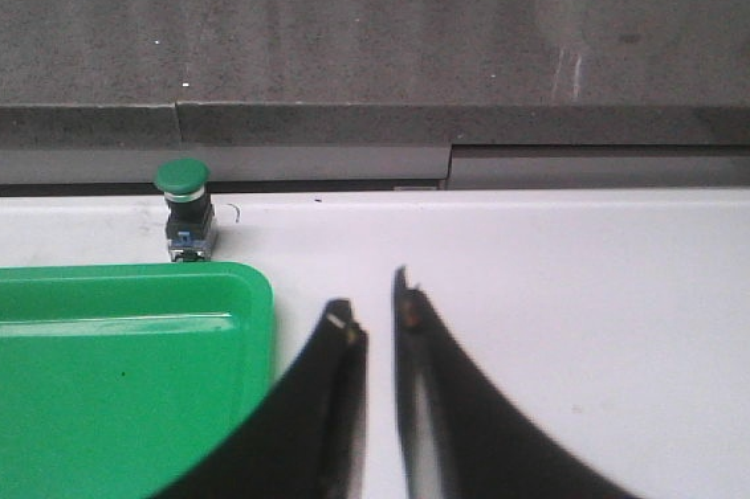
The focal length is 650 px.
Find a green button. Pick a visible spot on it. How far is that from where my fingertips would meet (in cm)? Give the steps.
Where the fingertips would meet: at (382, 344), depth ≈ 11.7 cm
Green button: at (179, 175), depth ≈ 47.4 cm
Ahead = object depth − fingertip depth = 47.4 − 11.7 = 35.7 cm
Right of the fingertips ≈ -13.8 cm
Down from the fingertips ≈ -2.5 cm
Total distance = √(ahead² + right² + down²) = √(35.7² + (-13.8)² + (-2.5)²) = 38.4 cm
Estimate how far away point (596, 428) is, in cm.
40.0
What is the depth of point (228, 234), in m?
0.532
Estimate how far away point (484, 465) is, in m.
0.066
